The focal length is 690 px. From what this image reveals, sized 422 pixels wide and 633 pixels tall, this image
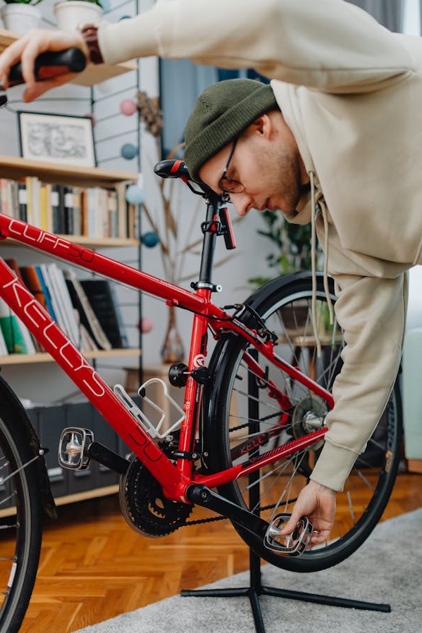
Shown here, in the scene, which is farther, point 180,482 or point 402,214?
point 180,482

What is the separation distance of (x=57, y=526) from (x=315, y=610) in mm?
936

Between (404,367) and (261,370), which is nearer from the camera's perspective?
(261,370)

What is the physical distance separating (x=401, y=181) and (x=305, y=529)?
0.61 meters

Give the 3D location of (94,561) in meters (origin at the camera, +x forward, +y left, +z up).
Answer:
(1.80, 0.31, -0.64)

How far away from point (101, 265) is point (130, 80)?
1.78m

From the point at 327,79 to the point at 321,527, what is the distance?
72 centimetres

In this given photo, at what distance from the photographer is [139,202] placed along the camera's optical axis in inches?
90.3

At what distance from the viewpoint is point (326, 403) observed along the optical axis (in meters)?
1.55

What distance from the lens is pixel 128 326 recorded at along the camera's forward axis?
2.73m

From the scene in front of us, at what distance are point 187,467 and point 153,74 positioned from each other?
6.71 ft

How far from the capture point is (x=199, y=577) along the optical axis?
1.68 m

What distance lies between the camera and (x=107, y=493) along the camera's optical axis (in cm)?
218

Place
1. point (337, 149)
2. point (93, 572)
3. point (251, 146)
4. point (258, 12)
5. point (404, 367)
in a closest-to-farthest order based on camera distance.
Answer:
point (258, 12)
point (337, 149)
point (251, 146)
point (93, 572)
point (404, 367)

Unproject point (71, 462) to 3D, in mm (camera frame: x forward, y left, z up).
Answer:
(1163, 237, -249)

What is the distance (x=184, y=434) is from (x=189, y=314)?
179 cm

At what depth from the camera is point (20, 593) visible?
103cm

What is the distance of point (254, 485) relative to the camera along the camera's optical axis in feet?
4.82

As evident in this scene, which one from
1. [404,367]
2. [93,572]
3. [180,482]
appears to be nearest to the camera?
[180,482]

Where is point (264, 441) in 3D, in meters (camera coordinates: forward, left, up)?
(1.46, -0.11, -0.26)

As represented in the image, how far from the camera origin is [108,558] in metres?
1.83

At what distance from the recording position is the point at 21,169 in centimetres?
216
